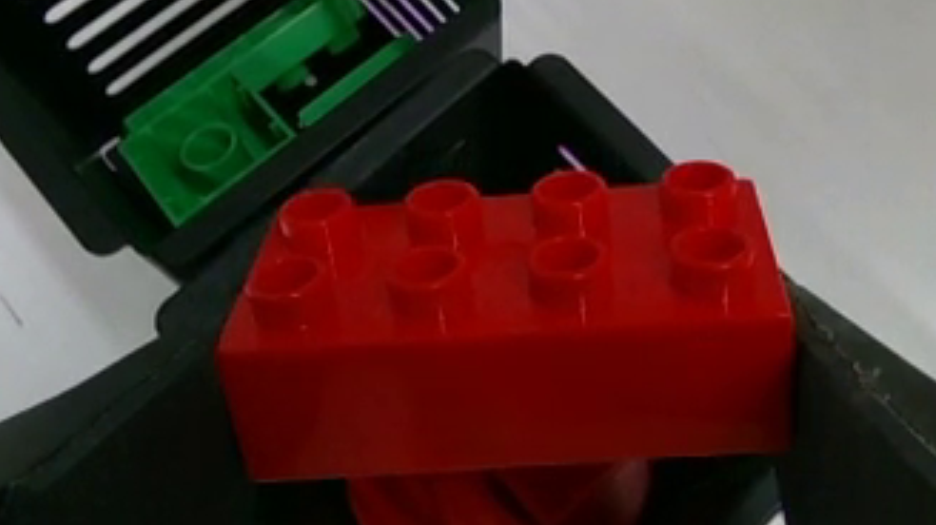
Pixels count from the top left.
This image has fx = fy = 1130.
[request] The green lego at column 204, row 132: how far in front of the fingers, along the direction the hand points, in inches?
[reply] about 3.4 in
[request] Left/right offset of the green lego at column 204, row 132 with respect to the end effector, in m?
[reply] left: 0.073 m
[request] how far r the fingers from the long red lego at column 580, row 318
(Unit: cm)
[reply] about 2.9 cm
